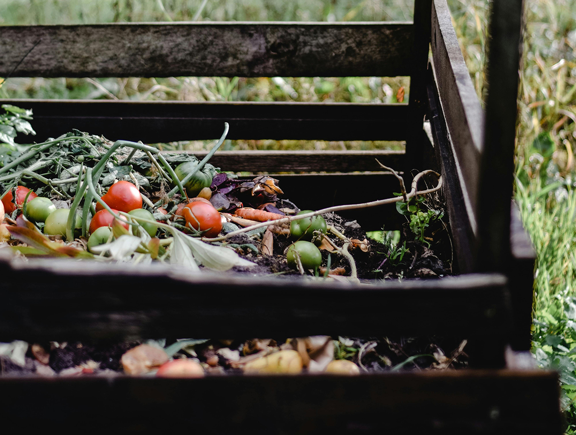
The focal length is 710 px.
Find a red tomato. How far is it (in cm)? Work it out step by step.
Location: (181, 369)
Endpoints: (156, 371), (203, 369)
Size in the image = sqrt((203 - 156)^2 + (371 - 369)^2) = 47 px
Real size ≈ 5.4 cm
Depth = focal length * real size / size in the image = 710 * 5.4 / 47 = 81.6 cm
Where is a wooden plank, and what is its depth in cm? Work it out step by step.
Location: (303, 160)
Endpoints: (170, 152), (402, 160)
Size in the image = sqrt((402 - 170)^2 + (160 - 152)^2) = 232 px
Real size ≈ 50.6 cm
Depth = focal length * real size / size in the image = 710 * 50.6 / 232 = 154.9 cm
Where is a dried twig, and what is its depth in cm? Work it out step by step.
Location: (338, 207)
Endpoints: (203, 240), (440, 181)
Size in the image = sqrt((440 - 203)^2 + (240 - 181)^2) = 244 px
Real size ≈ 35.6 cm
Depth = focal length * real size / size in the image = 710 * 35.6 / 244 = 103.6 cm
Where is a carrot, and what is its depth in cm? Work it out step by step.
Location: (257, 215)
Endpoints: (236, 212), (285, 217)
Size in the image = sqrt((285 - 236)^2 + (217 - 212)^2) = 49 px
Real size ≈ 8.0 cm
Depth = focal length * real size / size in the image = 710 * 8.0 / 49 = 115.9 cm
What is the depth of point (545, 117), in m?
1.95
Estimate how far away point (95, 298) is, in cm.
74.0
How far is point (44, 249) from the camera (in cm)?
88.6
